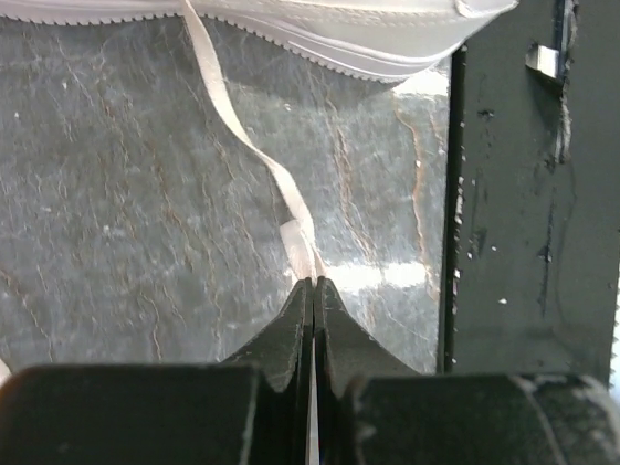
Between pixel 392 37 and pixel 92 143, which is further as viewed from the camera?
pixel 92 143

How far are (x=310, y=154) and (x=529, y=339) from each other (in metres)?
0.179

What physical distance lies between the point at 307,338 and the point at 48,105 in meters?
0.184

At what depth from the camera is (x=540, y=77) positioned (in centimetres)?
24.6

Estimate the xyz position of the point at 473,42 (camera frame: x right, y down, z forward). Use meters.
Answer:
(0.091, -0.106, 0.238)

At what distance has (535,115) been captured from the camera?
0.249 m

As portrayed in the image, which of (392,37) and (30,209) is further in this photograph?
(30,209)

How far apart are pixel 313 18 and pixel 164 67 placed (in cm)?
8.8

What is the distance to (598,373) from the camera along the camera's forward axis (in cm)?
27.9

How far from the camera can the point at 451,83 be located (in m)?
0.241

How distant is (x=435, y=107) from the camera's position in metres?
0.240

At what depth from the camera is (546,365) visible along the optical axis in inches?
10.64

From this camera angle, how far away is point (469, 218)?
250 mm

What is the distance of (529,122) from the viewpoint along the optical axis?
0.249 meters

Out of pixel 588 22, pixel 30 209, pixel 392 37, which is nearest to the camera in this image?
pixel 392 37

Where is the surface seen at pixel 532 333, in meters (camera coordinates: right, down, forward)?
(0.139, 0.063, 0.266)

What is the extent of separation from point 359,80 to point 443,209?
0.284 ft

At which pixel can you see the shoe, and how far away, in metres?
(325, 14), 0.157 metres
